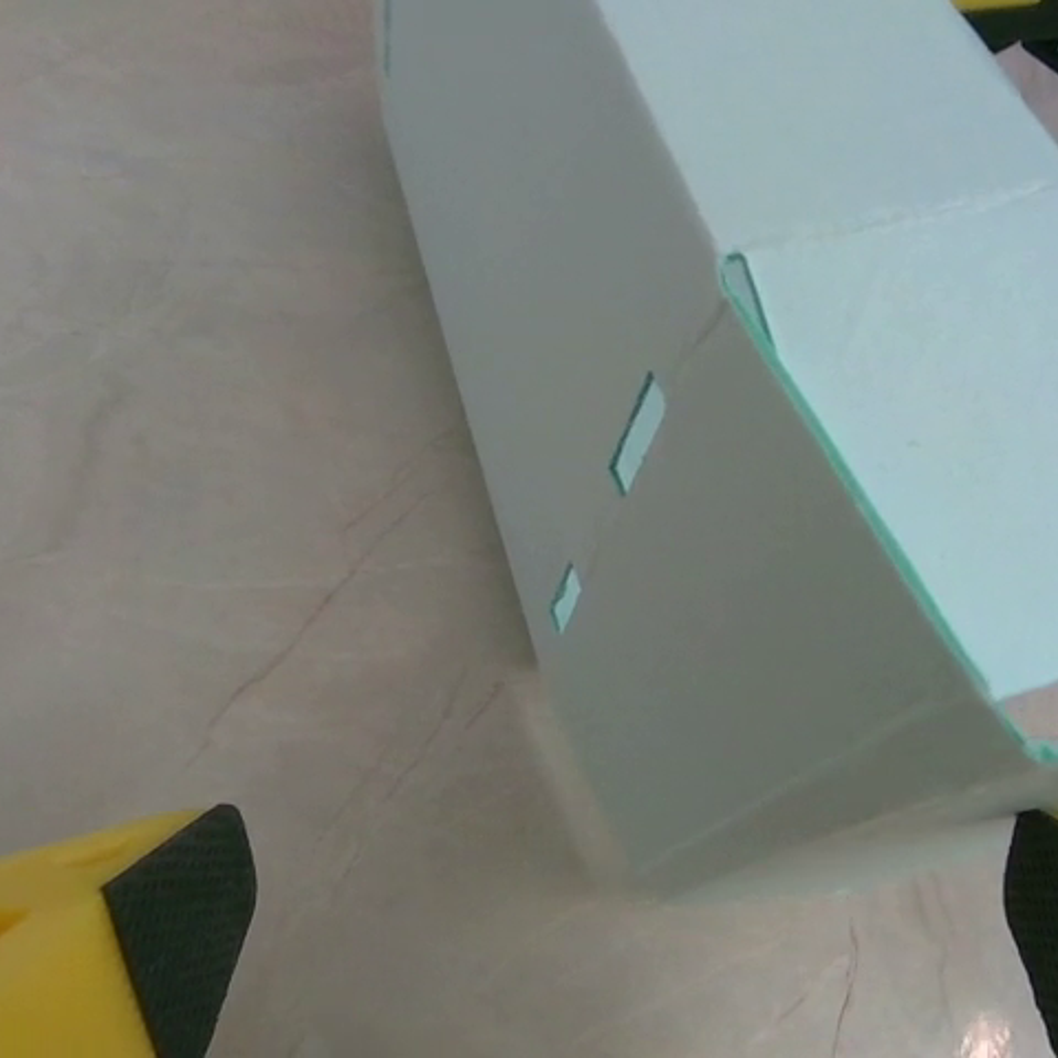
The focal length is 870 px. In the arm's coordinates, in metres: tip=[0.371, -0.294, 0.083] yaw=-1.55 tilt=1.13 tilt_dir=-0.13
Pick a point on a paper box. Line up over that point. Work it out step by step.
Paper box: at (823, 441)
Spot straight below the gripper: (515, 972)
Error right in the image ≈ 0.003 m
Error up in the image ≈ 0.023 m
Image right, in the arm's axes = (cos(yaw), sin(yaw)) = (cos(-1.55), sin(-1.55)) = (0.021, -1.000)
Image up, in the arm's axes = (-sin(yaw), cos(yaw)) = (1.000, 0.021)
Move = error right · image right + error up · image up = 0.003 · (0.021, -1.000) + 0.023 · (1.000, 0.021) = (0.023, -0.003) m
Target = tip + move = (0.371, -0.294) + (0.023, -0.003) = (0.394, -0.297) m
Length of the move = √(0.023² + (-0.003)²) = 0.023 m
Already lined up (within 0.02 m)? 0.023 ≥ 0.02, so no
